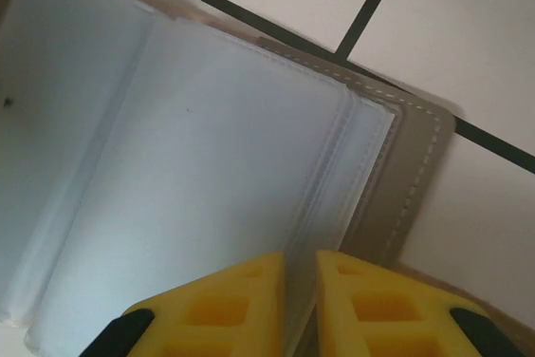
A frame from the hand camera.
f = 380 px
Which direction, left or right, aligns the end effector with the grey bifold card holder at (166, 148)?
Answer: Left
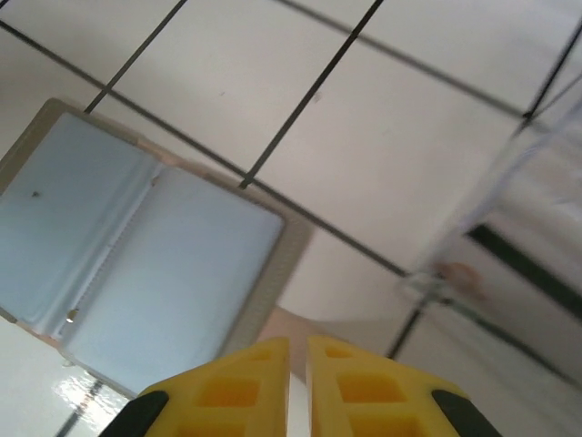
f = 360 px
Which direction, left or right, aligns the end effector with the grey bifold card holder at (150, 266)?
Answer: Left
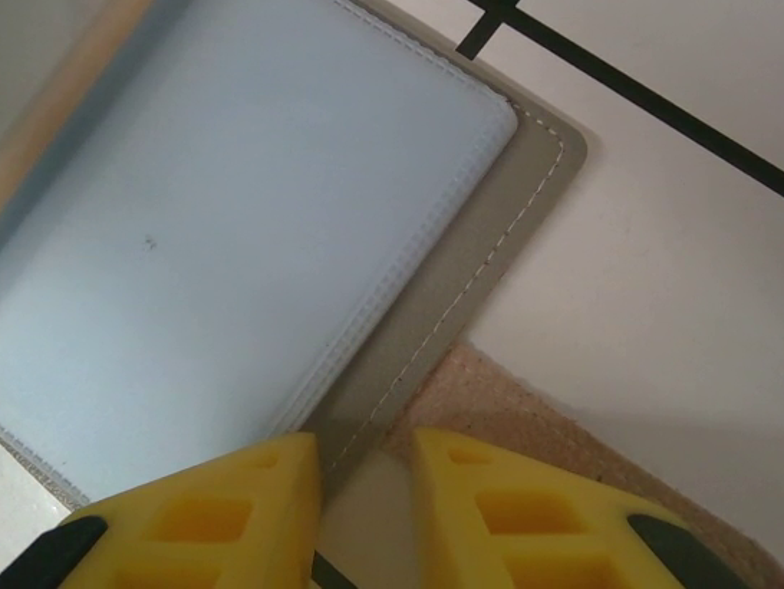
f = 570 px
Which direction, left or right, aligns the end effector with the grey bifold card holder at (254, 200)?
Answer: Left
